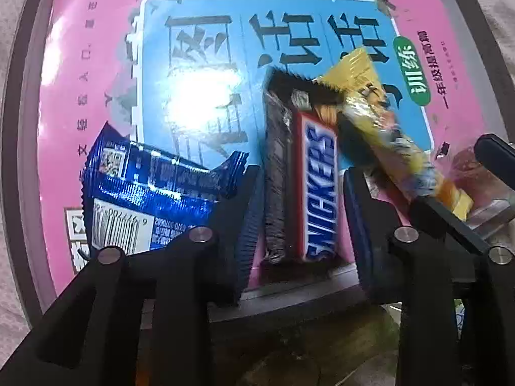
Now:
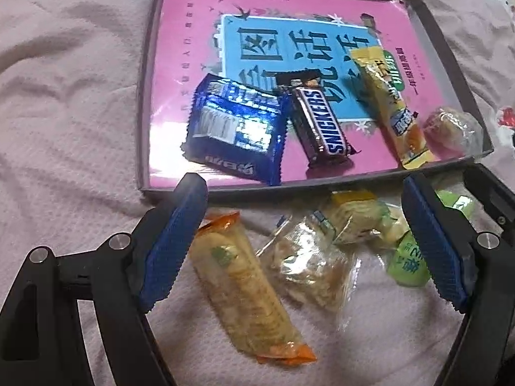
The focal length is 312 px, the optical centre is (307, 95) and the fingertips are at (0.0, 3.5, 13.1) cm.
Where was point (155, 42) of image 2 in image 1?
[39, 64]
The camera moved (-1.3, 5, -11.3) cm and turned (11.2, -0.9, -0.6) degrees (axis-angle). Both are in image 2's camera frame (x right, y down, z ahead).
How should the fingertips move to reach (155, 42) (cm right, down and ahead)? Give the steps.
In image 1: (39, 64)
Lens distortion: too large to triangulate
Estimated depth ≈ 23.3 cm
Right of the camera ≈ -12.5 cm
Down from the camera ≈ -4.4 cm
Offset = (right, down, depth) − fingertips = (-12.5, -4.4, 23.3) − (0.0, 3.5, 13.1) = (-12.5, -7.9, 10.2) cm
Between the fingers? no
